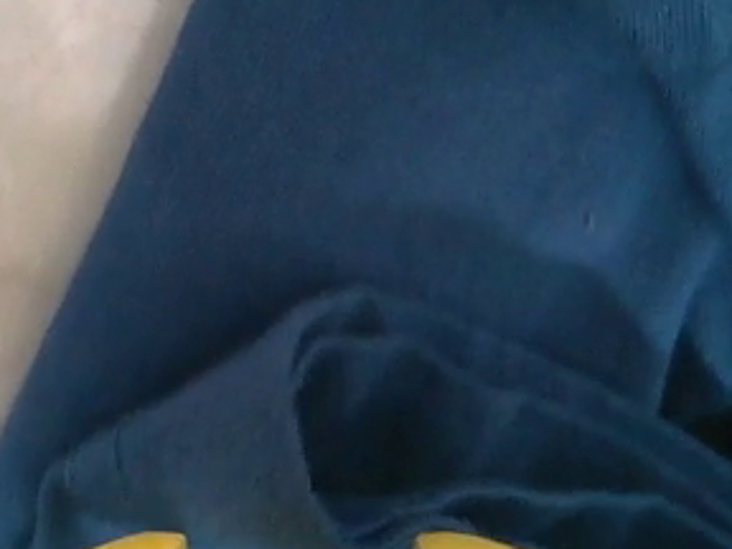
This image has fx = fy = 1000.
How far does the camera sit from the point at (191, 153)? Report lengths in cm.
10.3 cm

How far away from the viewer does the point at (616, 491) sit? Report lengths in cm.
13.2 cm

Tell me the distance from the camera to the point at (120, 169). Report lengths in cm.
10.3 cm

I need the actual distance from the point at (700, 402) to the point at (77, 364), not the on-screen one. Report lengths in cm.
8.2 cm

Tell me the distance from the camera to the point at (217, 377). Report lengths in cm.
10.6 cm

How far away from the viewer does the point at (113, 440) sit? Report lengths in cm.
10.6 cm

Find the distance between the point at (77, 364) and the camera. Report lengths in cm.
10.6 cm

